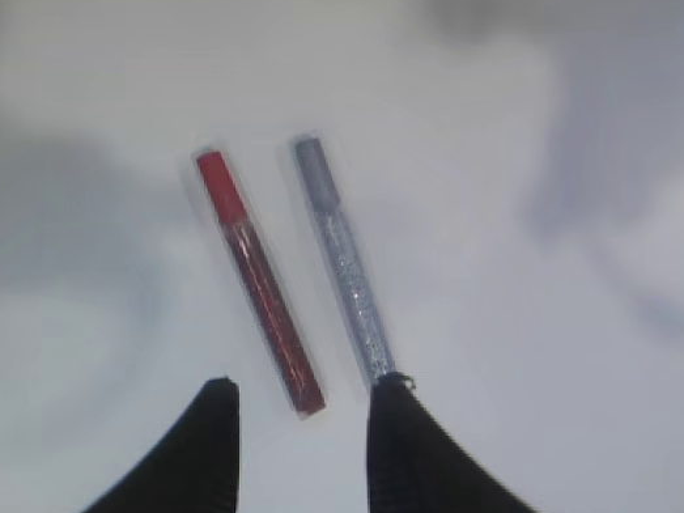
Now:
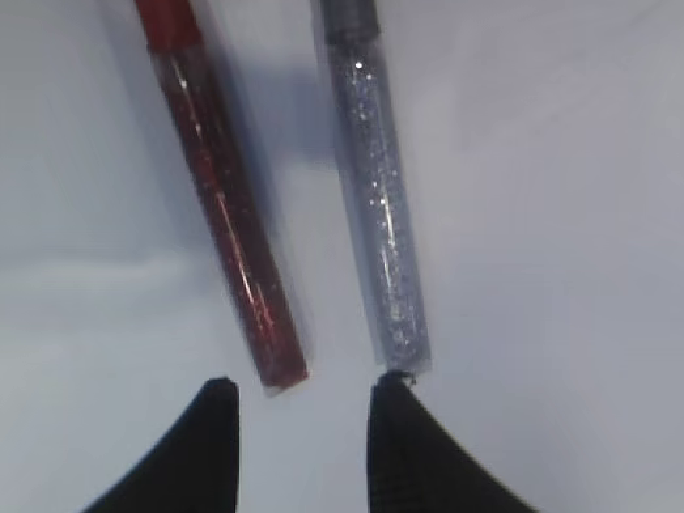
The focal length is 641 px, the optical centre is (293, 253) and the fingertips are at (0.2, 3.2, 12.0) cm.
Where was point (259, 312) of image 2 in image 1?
[290, 361]
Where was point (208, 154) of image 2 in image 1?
[253, 271]
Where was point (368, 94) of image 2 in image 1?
[338, 232]
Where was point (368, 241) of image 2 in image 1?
[351, 316]
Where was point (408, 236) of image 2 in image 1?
[374, 307]
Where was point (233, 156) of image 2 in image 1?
[267, 270]
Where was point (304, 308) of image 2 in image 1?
[318, 362]
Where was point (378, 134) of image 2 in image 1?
[347, 252]
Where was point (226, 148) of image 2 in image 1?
[263, 266]
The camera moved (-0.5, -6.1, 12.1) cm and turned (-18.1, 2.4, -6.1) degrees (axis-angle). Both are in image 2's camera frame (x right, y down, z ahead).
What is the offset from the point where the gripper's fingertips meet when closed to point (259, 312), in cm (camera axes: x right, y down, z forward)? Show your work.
Match in image 1: (290, 361)
Lens distortion: small
With the camera's turn undone = (290, 361) rotated by (18.1, -2.4, 6.1) degrees = (262, 155)
Disparity in y = 155 − 312 = -157 px
Pixels from centre = 155 − 253 = -98 px
Depth = (focal length × move down − pixels from centre × move ahead) ÷ disparity = (641 × (-6.1) − (-98) × 12.1) ÷ (-157) = (-3910.1 − (-1185.8)) ÷ (-157) = -2724.3 ÷ (-157) = 17.4 cm
Right of the camera = (x − centre x) × depth ÷ focal length = (259 − 293) × 17.4 ÷ 641 = -0.9 cm
Down from the camera = (y − centre y) × depth ÷ focal length = (312 − 253) × 17.4 ÷ 641 = 1.6 cm
From the fingertips = (right, down, depth) − fingertips = (-0.9, 1.6, 17.4) − (0.2, 3.2, 12.0) = (-1.1, -1.6, 5.4) cm
Is that point where the fingertips would close? no
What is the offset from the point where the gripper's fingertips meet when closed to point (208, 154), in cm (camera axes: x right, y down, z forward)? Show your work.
Match in image 1: (253, 271)
Lens distortion: small
With the camera's turn undone = (253, 271) rotated by (18.1, -2.4, 6.1) degrees = (233, 57)
Disparity in y = 57 − 154 = -97 px
Pixels from centre = 57 − 253 = -196 px
Depth = (focal length × move down − pixels from centre × move ahead) ÷ disparity = (641 × (-6.1) − (-196) × 12.1) ÷ (-97) = (-3910.1 − (-2371.6)) ÷ (-97) = -1538.5 ÷ (-97) = 15.9 cm
Right of the camera = (x − centre x) × depth ÷ focal length = (208 − 293) × 15.9 ÷ 641 = -2.1 cm
Down from the camera = (y − centre y) × depth ÷ focal length = (154 − 253) × 15.9 ÷ 641 = -2.5 cm
From the fingertips = (right, down, depth) − fingertips = (-2.1, -2.5, 15.9) − (0.2, 3.2, 12.0) = (-2.3, -5.7, 3.9) cm
Is that point where the fingertips would close? no
